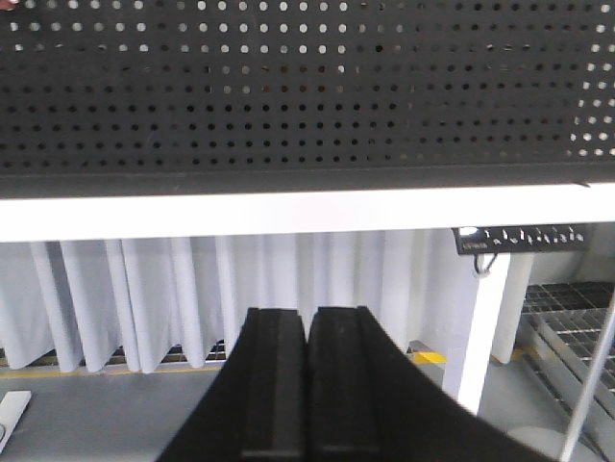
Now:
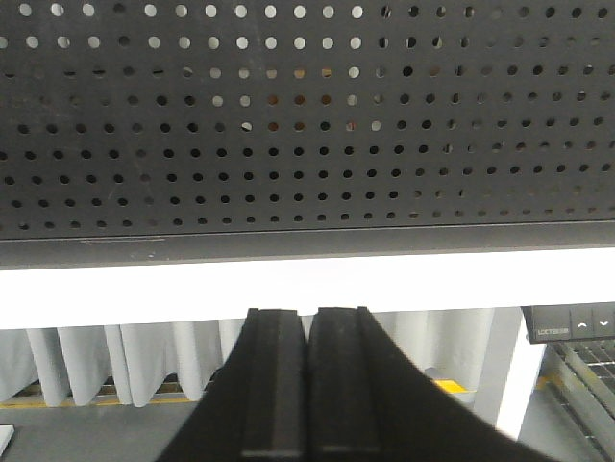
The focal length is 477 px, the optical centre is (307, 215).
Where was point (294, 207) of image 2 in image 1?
[281, 151]
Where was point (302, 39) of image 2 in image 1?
[285, 26]
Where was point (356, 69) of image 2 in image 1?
[323, 47]
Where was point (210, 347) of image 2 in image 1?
[212, 321]
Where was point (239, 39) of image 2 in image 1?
[241, 25]
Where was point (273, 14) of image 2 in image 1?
[265, 8]
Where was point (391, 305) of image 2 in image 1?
[354, 225]
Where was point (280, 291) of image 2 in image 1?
[271, 214]
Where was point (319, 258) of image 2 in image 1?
[301, 192]
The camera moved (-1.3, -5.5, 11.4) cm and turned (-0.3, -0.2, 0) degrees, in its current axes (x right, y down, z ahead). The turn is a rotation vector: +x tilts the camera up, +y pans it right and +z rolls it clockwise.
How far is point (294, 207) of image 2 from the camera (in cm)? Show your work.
In image 1: (281, 151)
Lens distortion: small
With the camera's turn undone = (281, 151) rotated by (0.3, 0.2, 0) degrees = (283, 148)
Disparity in y = 148 - 207 = -59 px
Pixels from centre = 148 - 215 = -67 px
Depth = (focal length × move down - pixels from centre × move ahead) / disparity = (477 × (-5.5) - (-67) × 11.4) / (-59) = (-2623.5 - (-763.8)) / (-59) = -1859.7 / (-59) = 31.5 cm
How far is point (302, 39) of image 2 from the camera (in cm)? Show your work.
In image 1: (285, 26)
Lens distortion: small
With the camera's turn undone = (285, 26) rotated by (0.3, 0.2, 0) degrees = (287, 23)
Disparity in y = 23 - 39 = -16 px
Pixels from centre = 23 - 215 = -192 px
Depth = (focal length × move down - pixels from centre × move ahead) / disparity = (477 × (-5.5) - (-192) × 11.4) / (-16) = (-2623.5 - (-2188.8)) / (-16) = -434.7 / (-16) = 27.2 cm
